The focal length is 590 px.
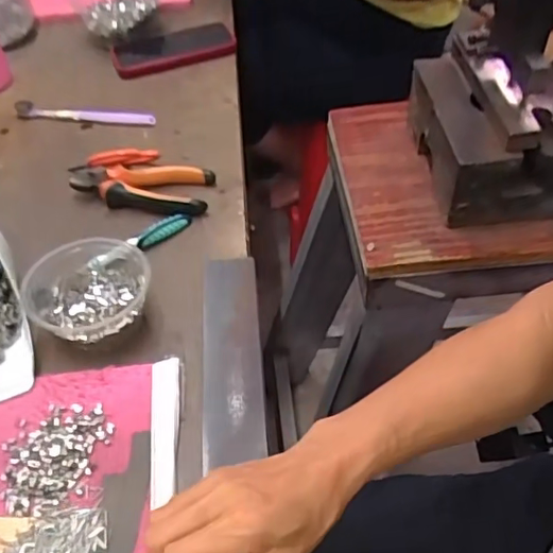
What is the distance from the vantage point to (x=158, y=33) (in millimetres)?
925

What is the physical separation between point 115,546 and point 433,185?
0.504 m

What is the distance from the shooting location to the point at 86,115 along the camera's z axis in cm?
77.8

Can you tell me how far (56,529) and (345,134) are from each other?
1.915 feet

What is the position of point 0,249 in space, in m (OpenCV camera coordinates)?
(-0.237, -0.018, 0.514)

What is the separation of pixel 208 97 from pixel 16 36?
348 mm

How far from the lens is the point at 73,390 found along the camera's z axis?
18.58 inches

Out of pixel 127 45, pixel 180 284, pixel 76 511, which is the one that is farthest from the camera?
pixel 127 45

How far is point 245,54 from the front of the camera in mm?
1131

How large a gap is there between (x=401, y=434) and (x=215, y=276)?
263mm

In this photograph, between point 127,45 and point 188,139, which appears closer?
point 188,139

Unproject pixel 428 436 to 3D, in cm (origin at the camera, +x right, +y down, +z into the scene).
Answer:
(9.9, 10.8, 37.9)

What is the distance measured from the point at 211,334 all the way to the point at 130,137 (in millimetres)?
358

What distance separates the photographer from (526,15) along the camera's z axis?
1.888ft

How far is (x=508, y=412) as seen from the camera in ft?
1.328

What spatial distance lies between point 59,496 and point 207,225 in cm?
31.4

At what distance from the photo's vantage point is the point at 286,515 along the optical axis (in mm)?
314

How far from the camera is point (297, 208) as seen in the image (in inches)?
60.22

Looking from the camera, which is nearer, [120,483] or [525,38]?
[120,483]

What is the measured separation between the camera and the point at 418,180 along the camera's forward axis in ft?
2.342

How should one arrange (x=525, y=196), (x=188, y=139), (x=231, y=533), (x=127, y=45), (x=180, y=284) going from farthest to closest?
(x=127, y=45), (x=188, y=139), (x=525, y=196), (x=180, y=284), (x=231, y=533)

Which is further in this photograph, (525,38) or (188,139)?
(188,139)

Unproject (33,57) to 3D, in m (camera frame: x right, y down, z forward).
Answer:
(-0.356, -0.308, 0.923)
